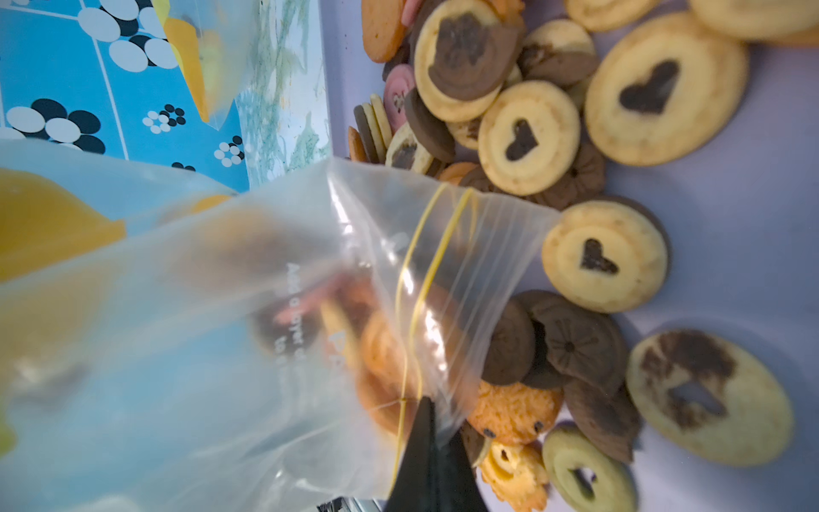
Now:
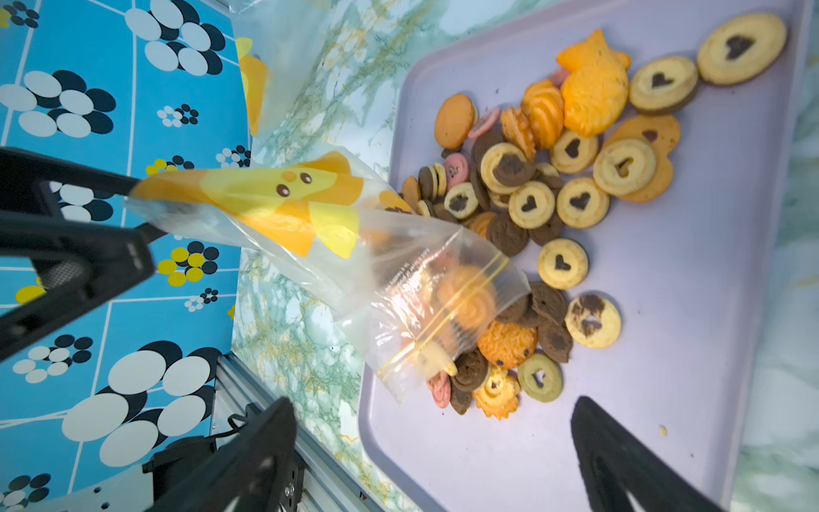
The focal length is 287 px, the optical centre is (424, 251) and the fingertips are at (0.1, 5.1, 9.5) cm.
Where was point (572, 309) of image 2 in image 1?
[640, 360]
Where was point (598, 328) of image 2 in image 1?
[717, 416]
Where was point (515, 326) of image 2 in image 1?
[518, 383]
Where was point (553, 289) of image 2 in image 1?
[586, 312]
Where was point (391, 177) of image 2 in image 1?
[333, 137]
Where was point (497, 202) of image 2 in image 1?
[465, 141]
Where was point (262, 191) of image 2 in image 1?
out of view
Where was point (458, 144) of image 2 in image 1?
[397, 47]
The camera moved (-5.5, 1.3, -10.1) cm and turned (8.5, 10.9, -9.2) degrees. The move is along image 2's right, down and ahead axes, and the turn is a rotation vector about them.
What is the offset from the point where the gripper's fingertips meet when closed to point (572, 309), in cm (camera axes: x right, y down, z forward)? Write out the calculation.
In image 1: (640, 360)
Lens distortion: small
Corrected for the turn = (640, 360) rotated by (-8.5, -10.9, 9.2) degrees = (555, 425)
Parallax in y = 425 − 309 = 116 px
Pixels from centre = 425 − 251 = 174 px
Depth = (focal length × move down − pixels from centre × move ahead) / parallax = (287 × 1.3 − 174 × (-10.1)) / 116 = (373.1 − (-1757.4)) / 116 = 2130.5 / 116 = 18.4 cm
Right of the camera ≈ 9.4 cm
Down from the camera ≈ 3.5 cm
Offset = (right, down, depth) − fingertips = (9.4, 3.5, 18.4) − (0.1, 5.1, 9.5) = (9.3, -1.6, 8.9) cm
Between the fingers? no
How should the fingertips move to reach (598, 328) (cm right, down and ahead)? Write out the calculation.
In image 1: (717, 416)
Lens distortion: small
Corrected for the turn = (717, 416) rotated by (-8.5, -10.9, 9.2) degrees = (616, 487)
Parallax in y = 487 − 328 = 159 px
Pixels from centre = 487 − 251 = 236 px
Depth = (focal length × move down − pixels from centre × move ahead) / parallax = (287 × 1.3 − 236 × (-10.1)) / 159 = (373.1 − (-2383.6)) / 159 = 2756.7 / 159 = 17.3 cm
Right of the camera ≈ 10.5 cm
Down from the camera ≈ 4.4 cm
Offset = (right, down, depth) − fingertips = (10.5, 4.4, 17.3) − (0.1, 5.1, 9.5) = (10.4, -0.7, 7.8) cm
Between the fingers? no
